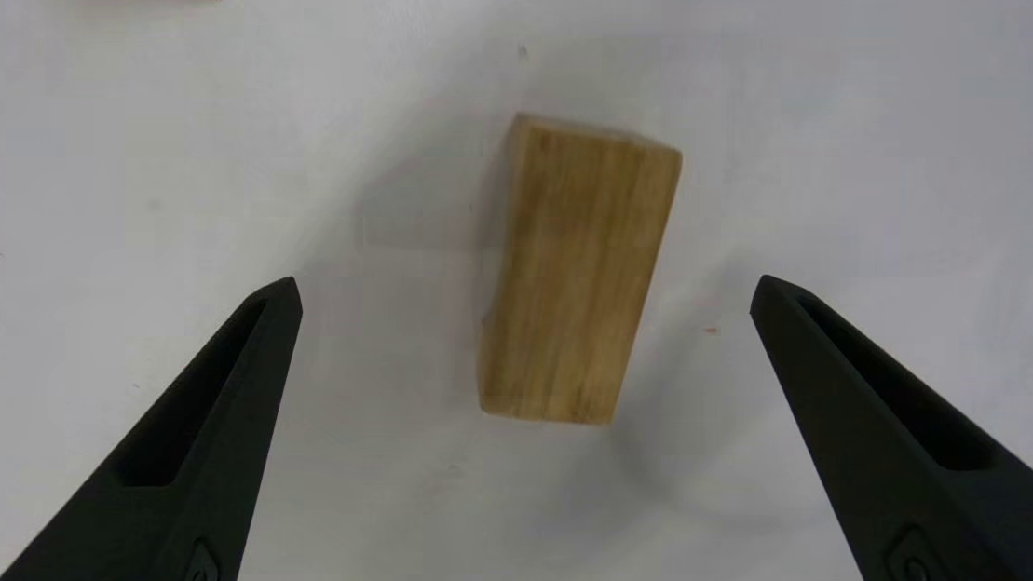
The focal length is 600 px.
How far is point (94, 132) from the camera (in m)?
0.134
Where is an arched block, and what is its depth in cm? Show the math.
Location: (577, 278)
Opposite edges: (501, 262), (648, 289)
Apparent span = √((648 − 501)² + (289 − 262)²) = 149 px
Real span ≈ 3.0 cm
Depth = focal length × real span / apparent span = 600 × 3.0 / 149 = 12.1 cm
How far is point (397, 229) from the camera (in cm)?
14.5
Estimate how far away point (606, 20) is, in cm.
12.8
